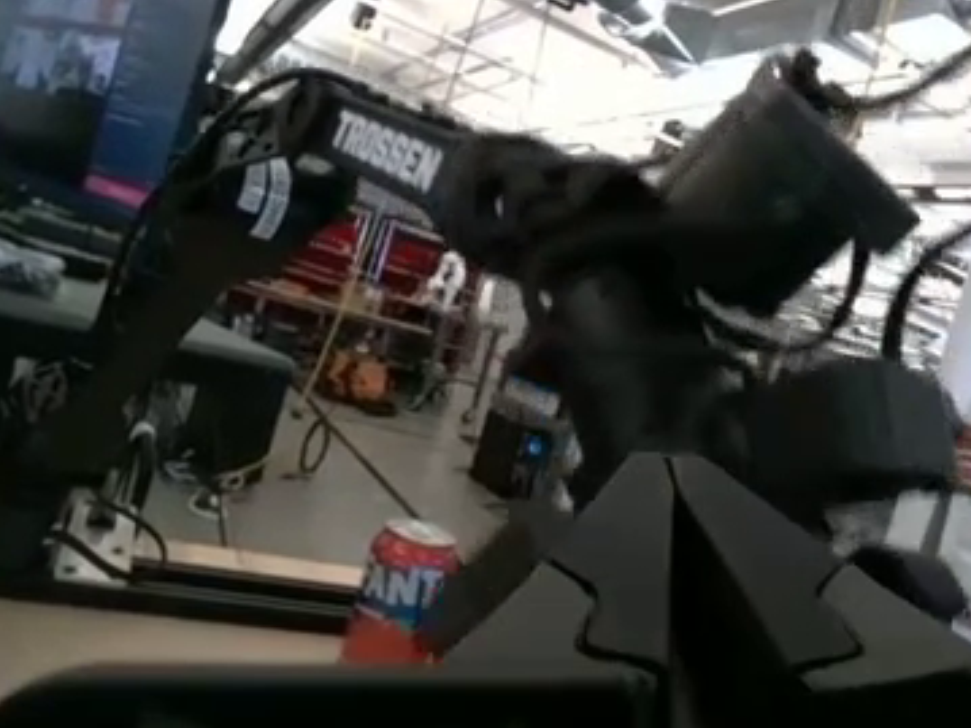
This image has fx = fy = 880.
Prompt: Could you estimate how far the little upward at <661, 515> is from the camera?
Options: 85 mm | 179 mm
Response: 85 mm

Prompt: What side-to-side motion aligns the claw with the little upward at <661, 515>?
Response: left: 3 mm

